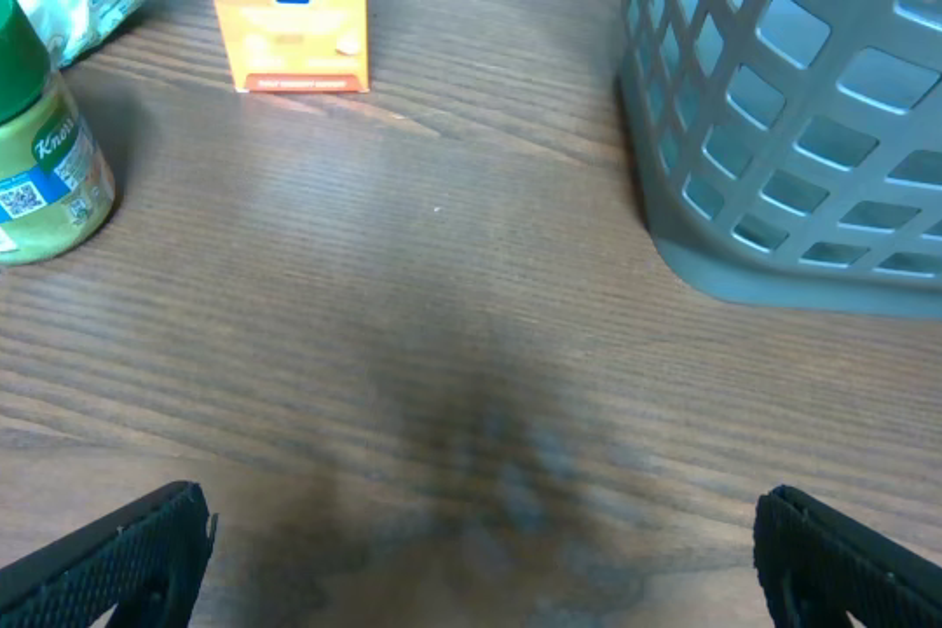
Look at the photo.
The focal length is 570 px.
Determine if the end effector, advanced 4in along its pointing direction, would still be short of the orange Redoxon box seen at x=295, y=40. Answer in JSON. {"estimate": true}
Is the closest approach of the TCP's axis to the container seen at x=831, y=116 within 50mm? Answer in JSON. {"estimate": false}
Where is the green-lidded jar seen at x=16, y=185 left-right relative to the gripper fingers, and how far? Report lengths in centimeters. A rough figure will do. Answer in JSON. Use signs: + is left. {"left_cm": 16}
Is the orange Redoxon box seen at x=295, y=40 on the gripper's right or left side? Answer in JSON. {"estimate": "left"}
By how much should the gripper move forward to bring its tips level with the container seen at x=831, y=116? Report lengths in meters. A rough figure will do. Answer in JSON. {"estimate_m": 0.11}
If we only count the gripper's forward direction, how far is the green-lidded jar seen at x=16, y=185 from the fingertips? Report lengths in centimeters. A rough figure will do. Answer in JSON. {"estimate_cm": 12}
